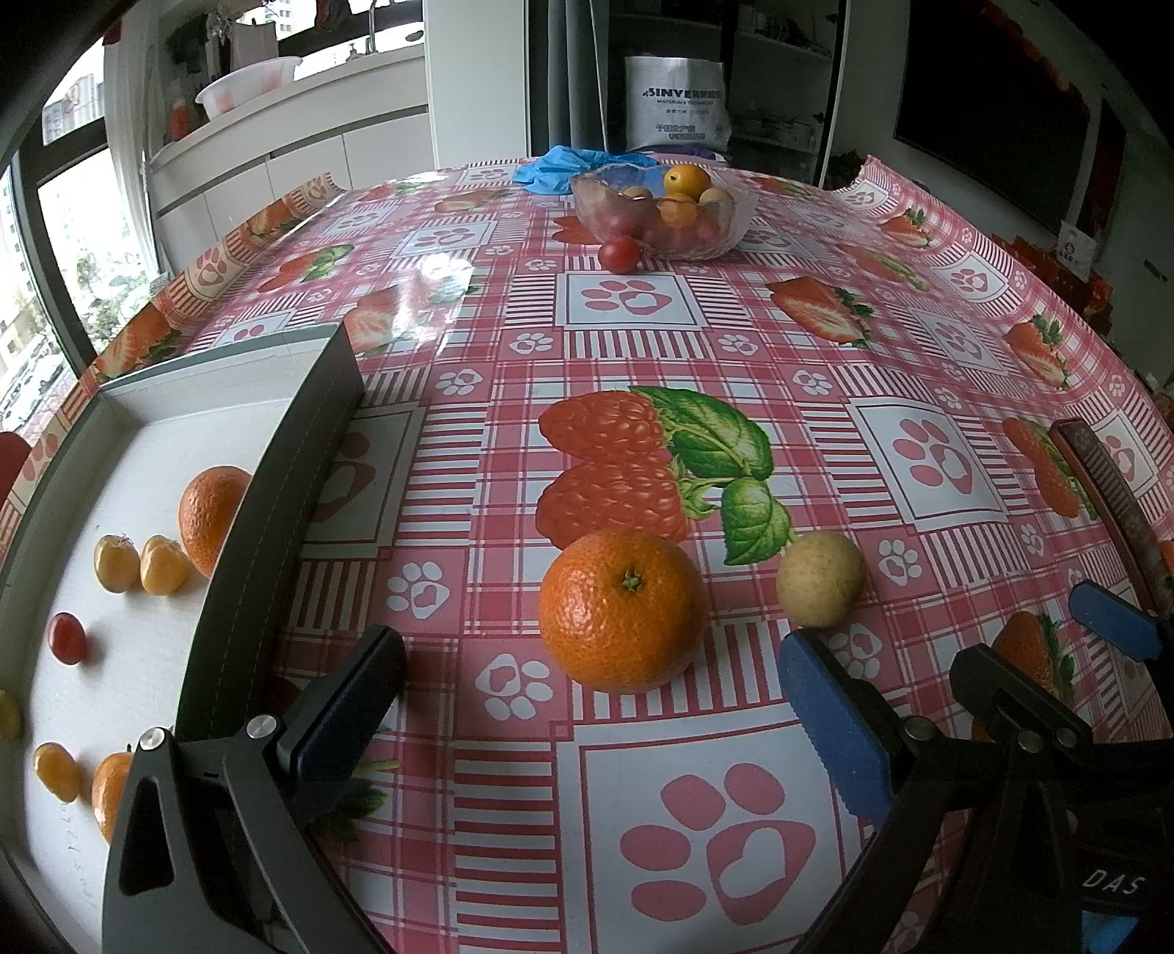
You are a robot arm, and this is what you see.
1. Work out how far the blue cloth at (544, 177) is from the camera's viewpoint.
That's 36.5 cm.
2. Work out how far the red tomato at (621, 253) is from the camera's viewpoint.
That's 23.5 cm.
3. Work out how far the orange at (621, 597) is from the camera's viewpoint.
That's 8.9 cm.
4. The orange at (621, 597) less wide than 2 cm? Return a boolean.
false
